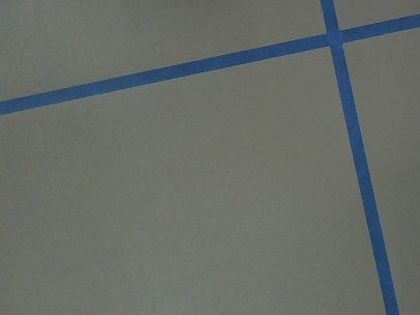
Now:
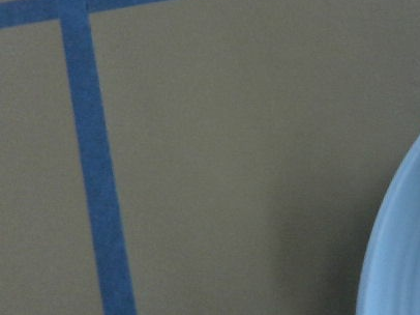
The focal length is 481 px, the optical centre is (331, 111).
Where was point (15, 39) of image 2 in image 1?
[309, 57]
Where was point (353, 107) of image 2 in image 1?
out of view
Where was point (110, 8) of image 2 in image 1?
[351, 40]
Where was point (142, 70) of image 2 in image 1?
[367, 72]
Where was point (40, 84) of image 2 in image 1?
[323, 78]
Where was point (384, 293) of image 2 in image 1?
out of view
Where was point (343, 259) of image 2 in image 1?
out of view
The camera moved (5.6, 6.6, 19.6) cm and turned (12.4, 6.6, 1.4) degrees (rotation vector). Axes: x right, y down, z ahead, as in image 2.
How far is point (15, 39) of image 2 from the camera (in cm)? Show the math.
In image 1: (309, 57)
Lens distortion: small
With the camera's turn undone = (309, 57) rotated by (-12.4, -6.6, -1.4) degrees = (253, 163)
Shift in x = 253 - 15 = 238 px
Pixels from centre = 253 - 331 = -78 px
Depth = (focal length * move right - pixels from centre * move ahead) / shift = (481 * 5.6 - (-78) * 19.6) / 238 = (2693.6 - (-1528.8)) / 238 = 4222.4 / 238 = 17.7 cm
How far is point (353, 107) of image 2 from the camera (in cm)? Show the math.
In image 1: out of view, so can't triangulate
Depth by eye: about 18.8 cm
